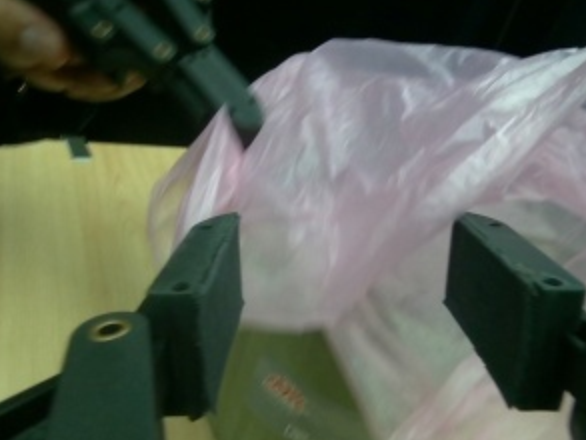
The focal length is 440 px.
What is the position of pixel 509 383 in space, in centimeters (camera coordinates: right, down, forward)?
(3.6, 2.7, 7.2)

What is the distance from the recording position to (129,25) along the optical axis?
0.164 meters

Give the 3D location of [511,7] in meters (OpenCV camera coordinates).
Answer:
(0.687, -0.671, 1.323)

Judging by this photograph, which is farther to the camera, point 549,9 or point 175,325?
point 549,9

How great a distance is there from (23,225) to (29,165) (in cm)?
9.8

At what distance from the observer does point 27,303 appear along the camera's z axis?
0.341m

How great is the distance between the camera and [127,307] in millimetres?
366

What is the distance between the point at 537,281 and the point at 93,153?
0.537 m

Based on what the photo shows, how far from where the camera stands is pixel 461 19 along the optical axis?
134.6cm

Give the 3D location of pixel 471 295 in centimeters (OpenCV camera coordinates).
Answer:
(3.6, 1.5, 8.6)

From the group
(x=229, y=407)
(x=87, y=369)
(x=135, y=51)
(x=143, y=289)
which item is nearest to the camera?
(x=87, y=369)

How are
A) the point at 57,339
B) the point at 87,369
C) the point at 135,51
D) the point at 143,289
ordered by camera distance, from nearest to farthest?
the point at 87,369, the point at 135,51, the point at 57,339, the point at 143,289

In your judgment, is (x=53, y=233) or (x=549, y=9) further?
(x=549, y=9)

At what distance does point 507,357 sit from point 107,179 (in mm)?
488

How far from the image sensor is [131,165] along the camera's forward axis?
1.721 ft

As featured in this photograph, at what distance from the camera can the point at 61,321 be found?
33.8 cm

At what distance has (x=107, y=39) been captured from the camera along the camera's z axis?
16.1cm

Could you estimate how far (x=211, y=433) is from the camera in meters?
0.304

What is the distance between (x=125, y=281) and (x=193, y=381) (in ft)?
1.114

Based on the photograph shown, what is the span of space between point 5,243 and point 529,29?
1537 mm

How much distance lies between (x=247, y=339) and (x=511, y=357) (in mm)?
174

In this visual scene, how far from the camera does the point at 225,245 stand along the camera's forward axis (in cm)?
9.0

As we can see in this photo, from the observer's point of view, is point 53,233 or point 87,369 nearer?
point 87,369
